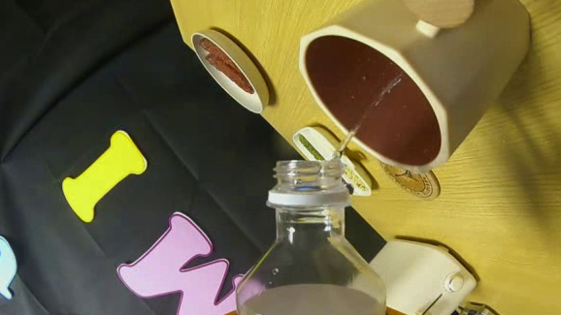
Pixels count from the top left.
Compute the depth of the spot at (115, 275) in camera coordinates. Use millimeters.
Answer: Approximately 751 mm.
Say the depth of the spot at (205, 126). Use millimeters.
Answer: Approximately 855 mm.
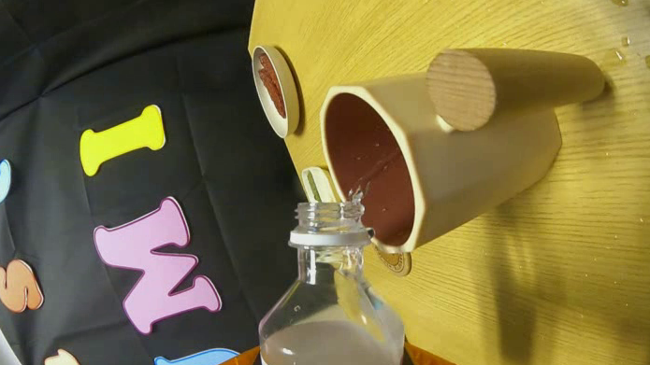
Compute the depth of the spot at (588, 245) in camera coordinates. Use millimeters.
Answer: Approximately 117 mm.
Say the depth of the spot at (168, 321). Use millimeters.
Answer: Approximately 661 mm.
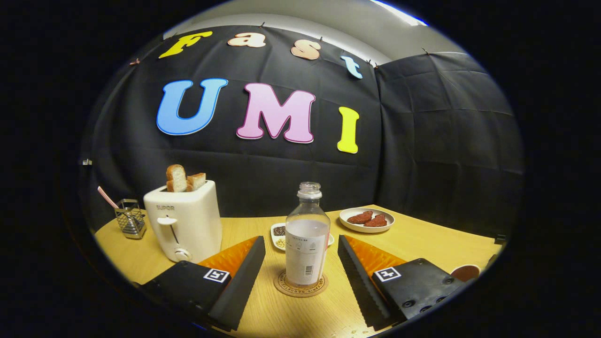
Compute the depth of the spot at (222, 206) in camera coordinates. Use millimeters.
Answer: Approximately 517 mm.
Say the depth of the wooden table @ (422, 244). Use millimeters.
Answer: Approximately 285 mm.
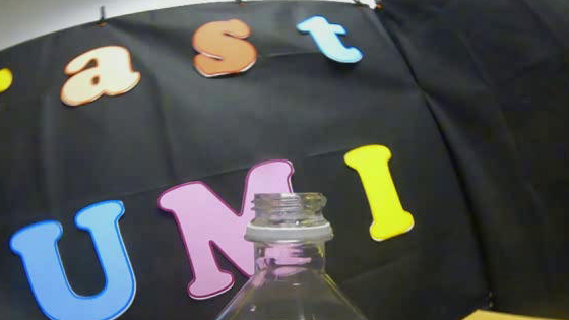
Compute the depth of the spot at (339, 43) in camera coordinates. Use millimeters.
Answer: Approximately 1173 mm.
Say the depth of the spot at (487, 297). Use millimeters.
Answer: Approximately 902 mm.
